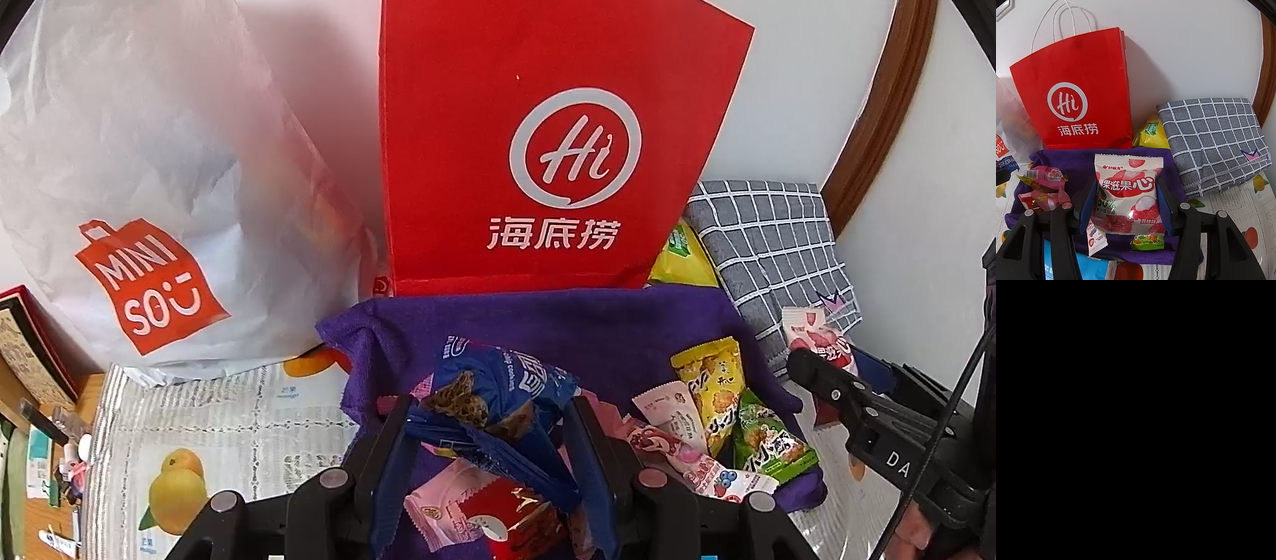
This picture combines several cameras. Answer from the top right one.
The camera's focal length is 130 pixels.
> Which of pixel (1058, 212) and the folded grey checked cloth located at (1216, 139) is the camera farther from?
The folded grey checked cloth located at (1216, 139).
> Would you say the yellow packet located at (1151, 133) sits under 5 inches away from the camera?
Nope.
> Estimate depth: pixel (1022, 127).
Approximately 9.6 inches.
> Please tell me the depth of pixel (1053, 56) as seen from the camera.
Approximately 6.1 inches.
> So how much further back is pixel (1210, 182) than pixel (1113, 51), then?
Approximately 1.8 inches.
